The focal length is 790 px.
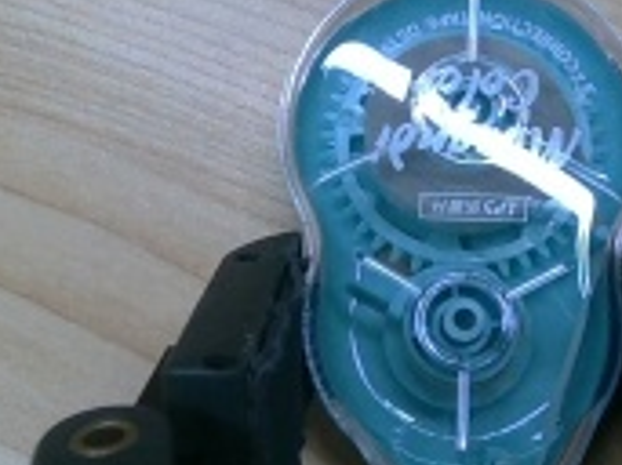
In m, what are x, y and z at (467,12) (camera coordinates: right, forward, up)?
(0.019, 0.095, 0.027)

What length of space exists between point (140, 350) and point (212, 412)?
51 mm

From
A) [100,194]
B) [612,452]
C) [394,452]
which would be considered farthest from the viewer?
[100,194]

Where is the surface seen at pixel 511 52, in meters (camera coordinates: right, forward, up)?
(0.024, 0.093, 0.022)

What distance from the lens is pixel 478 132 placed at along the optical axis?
90 mm

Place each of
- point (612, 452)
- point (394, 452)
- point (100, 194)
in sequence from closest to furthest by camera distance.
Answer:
point (394, 452) < point (612, 452) < point (100, 194)

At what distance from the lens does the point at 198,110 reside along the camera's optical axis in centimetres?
12.7

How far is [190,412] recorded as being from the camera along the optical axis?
0.07 meters

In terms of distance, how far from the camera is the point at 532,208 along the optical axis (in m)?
0.09

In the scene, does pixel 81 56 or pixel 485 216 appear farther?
pixel 81 56

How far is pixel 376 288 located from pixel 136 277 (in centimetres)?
4.6

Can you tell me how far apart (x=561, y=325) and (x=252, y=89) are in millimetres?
65

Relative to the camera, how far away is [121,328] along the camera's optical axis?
118mm

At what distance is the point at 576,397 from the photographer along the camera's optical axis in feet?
0.28

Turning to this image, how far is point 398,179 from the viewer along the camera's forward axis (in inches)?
3.53

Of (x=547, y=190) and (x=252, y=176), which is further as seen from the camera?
(x=252, y=176)

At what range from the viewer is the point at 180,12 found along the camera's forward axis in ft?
0.44

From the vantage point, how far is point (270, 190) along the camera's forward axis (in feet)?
0.40

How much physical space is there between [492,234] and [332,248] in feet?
0.06

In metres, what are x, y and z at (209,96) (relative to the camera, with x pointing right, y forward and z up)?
(-0.016, 0.128, 0.022)
